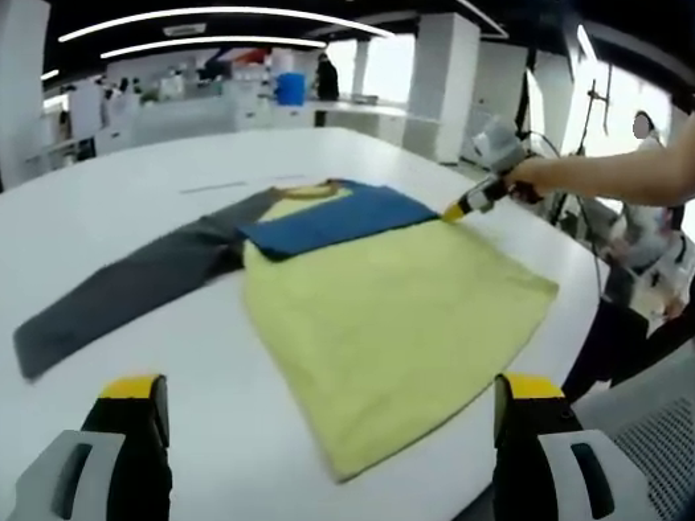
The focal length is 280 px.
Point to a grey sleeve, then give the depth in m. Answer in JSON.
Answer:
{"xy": [119, 292], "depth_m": 0.233}

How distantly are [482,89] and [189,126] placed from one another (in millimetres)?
4684

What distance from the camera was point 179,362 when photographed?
7.44 inches

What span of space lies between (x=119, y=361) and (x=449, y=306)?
0.33 m

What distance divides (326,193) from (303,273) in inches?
8.35

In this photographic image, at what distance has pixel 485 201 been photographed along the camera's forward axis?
39.8 cm

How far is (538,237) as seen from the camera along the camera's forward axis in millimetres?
489

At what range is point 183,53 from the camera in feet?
12.71

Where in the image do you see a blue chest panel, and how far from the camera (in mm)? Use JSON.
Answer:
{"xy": [330, 220], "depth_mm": 384}

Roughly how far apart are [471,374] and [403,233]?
0.24m

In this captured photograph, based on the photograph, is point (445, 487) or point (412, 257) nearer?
point (445, 487)

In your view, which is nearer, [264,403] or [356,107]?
[264,403]

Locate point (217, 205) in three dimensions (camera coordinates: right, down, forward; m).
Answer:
(-0.212, -0.091, 0.421)

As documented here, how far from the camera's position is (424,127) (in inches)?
148.39

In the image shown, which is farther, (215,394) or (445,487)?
(215,394)

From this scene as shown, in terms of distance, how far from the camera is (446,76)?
321.7cm

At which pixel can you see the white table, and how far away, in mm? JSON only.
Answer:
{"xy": [94, 201], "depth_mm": 399}

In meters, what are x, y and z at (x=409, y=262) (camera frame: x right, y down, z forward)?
(0.078, 0.002, 0.348)

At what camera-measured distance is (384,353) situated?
226 mm

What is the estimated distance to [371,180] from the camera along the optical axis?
1.950 ft
